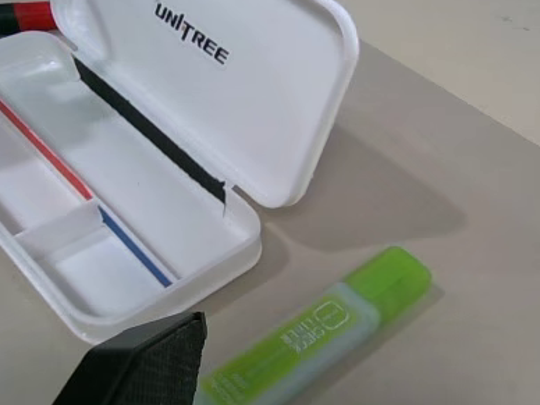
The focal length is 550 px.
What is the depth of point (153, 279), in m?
0.224
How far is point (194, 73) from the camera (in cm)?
26.4
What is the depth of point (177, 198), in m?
0.256
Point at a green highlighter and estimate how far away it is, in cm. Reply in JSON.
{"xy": [249, 387], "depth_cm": 18.3}
